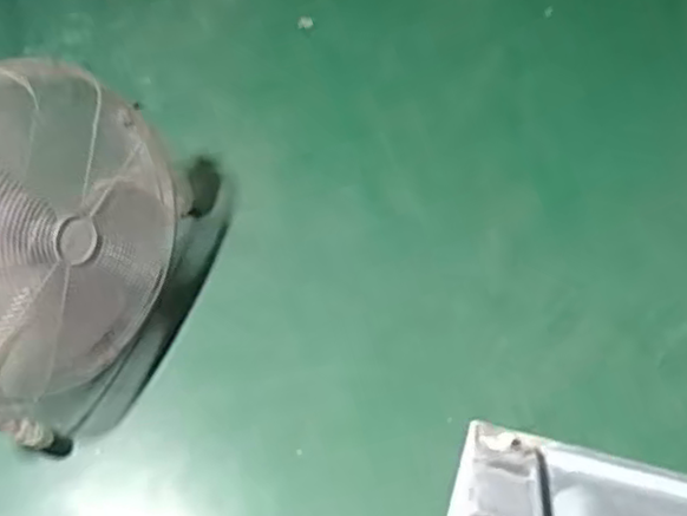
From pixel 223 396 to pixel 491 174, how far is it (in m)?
0.694

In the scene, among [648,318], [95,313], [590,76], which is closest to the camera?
[95,313]

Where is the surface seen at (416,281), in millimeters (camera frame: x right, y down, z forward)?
(149, 47, 1624)

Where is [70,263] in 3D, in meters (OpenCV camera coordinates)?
(-0.417, 0.008, 1.241)

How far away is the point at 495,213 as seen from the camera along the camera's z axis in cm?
162.7

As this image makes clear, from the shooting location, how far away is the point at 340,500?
140.1cm

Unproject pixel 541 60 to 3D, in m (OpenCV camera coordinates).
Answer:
(0.426, -0.424, 1.686)

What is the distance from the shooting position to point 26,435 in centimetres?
130.6

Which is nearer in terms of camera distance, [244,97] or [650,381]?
[650,381]

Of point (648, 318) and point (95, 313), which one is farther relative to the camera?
point (648, 318)

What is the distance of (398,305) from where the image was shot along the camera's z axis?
161.9 cm

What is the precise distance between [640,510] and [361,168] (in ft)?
3.955

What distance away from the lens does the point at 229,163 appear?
1.755 meters

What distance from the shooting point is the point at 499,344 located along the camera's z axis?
1.556 metres

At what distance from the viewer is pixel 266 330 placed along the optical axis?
1.583 metres

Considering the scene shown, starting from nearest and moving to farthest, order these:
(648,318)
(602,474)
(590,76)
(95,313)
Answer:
(602,474) → (95,313) → (648,318) → (590,76)

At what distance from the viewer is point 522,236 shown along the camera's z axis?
1.600 m

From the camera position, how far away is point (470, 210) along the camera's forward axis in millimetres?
1631

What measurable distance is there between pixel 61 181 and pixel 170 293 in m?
0.285

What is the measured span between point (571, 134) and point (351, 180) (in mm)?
474

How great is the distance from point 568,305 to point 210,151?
0.826 metres

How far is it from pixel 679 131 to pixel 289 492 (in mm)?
1110

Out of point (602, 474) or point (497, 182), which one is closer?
point (602, 474)
